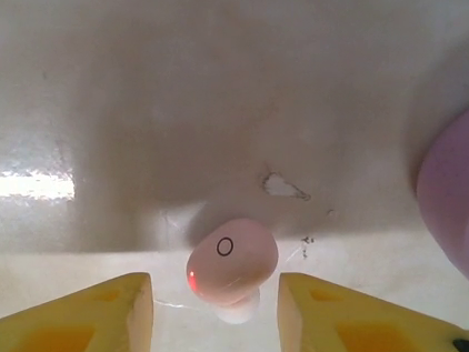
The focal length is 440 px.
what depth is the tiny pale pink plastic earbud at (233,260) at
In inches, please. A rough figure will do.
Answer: 4 in
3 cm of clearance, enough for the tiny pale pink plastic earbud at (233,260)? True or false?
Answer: true
